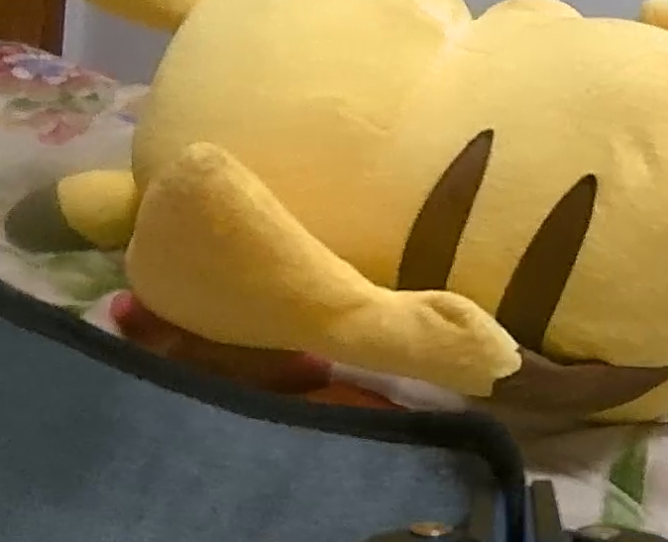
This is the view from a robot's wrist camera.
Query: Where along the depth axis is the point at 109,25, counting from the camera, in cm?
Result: 176.8
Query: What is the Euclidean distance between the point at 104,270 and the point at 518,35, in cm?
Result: 31.0
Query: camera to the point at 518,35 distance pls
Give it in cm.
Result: 39.0
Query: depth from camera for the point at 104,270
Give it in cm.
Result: 49.6
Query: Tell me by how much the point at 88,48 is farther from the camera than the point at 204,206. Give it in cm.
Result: 149.5
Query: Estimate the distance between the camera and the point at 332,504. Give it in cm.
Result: 16.5
